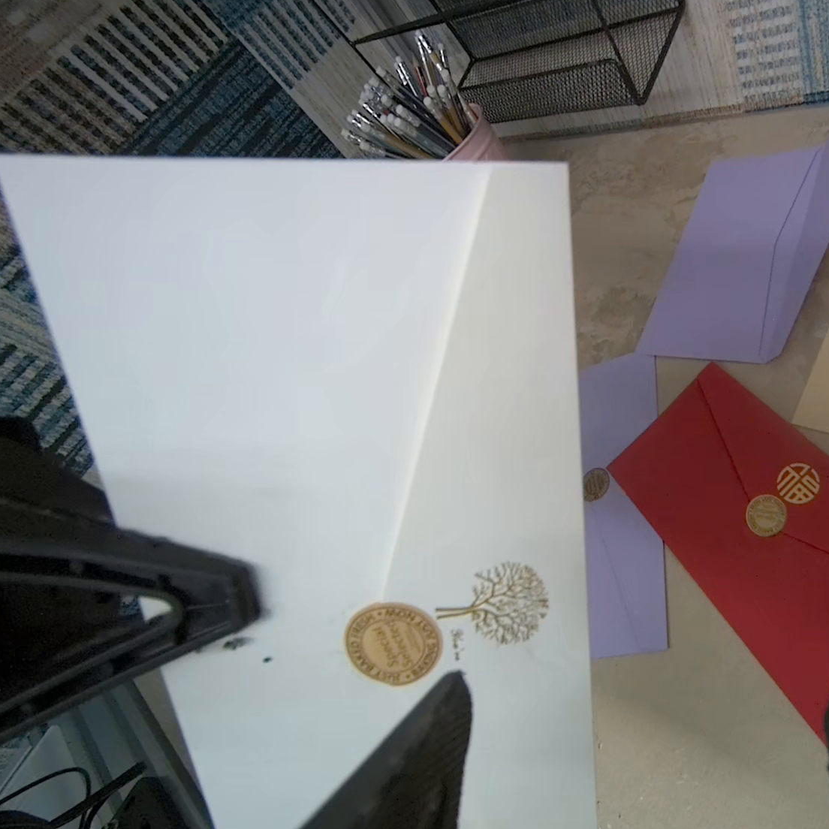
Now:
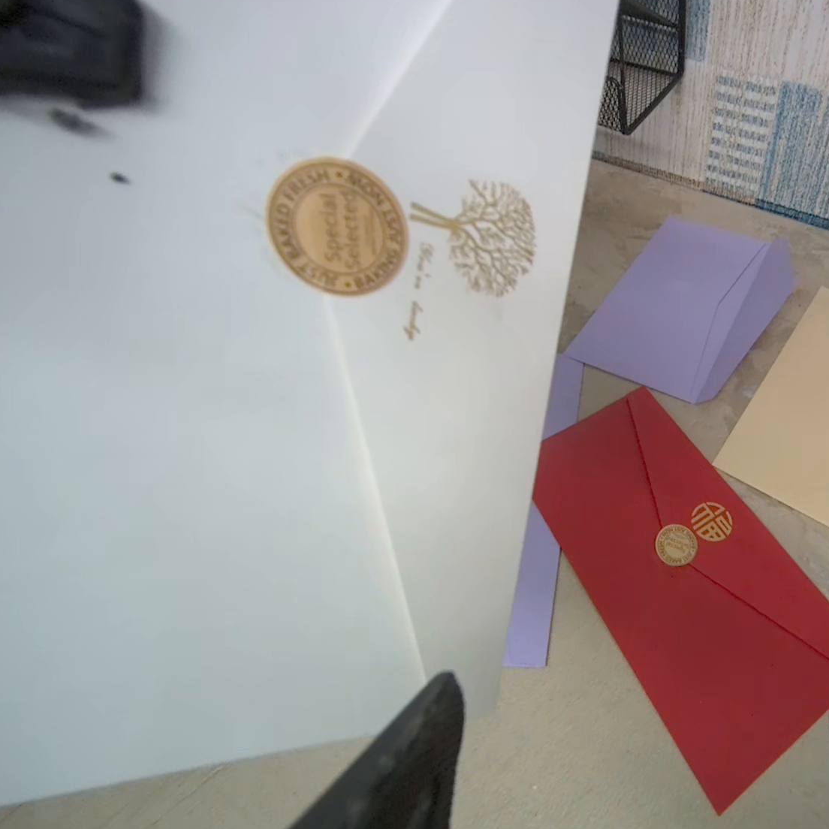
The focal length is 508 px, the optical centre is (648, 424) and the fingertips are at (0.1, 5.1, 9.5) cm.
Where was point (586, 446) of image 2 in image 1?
[668, 437]
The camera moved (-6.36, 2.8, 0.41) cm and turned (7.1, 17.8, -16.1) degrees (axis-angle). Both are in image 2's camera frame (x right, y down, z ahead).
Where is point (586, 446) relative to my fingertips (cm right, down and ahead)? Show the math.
Same point in image 1: (668, 437)
Lens distortion: small
Without the rotation = (668, 437) rotated by (-7.1, -17.8, 16.1) degrees = (494, 484)
Parallax in x = 494 - 586 = -92 px
Pixels from centre = 494 - 648 = -154 px
Depth = (focal length × move right - pixels from centre × move ahead) / parallax = (508 × (-6.36) - (-154) × 0.41) / (-92) = (-3230.88 - (-63.14)) / (-92) = -3167.74 / (-92) = 34.4 cm
Right of the camera = (x - centre x) × depth / focal length = (586 - 648) × 34.4 / 508 = -4.2 cm
Down from the camera = (y - centre y) × depth / focal length = (446 - 424) × 34.4 / 508 = 1.5 cm
Offset = (right, down, depth) - fingertips = (-4.2, 1.5, 34.4) - (0.1, 5.1, 9.5) = (-4.3, -3.6, 24.9) cm
Between the fingers? no
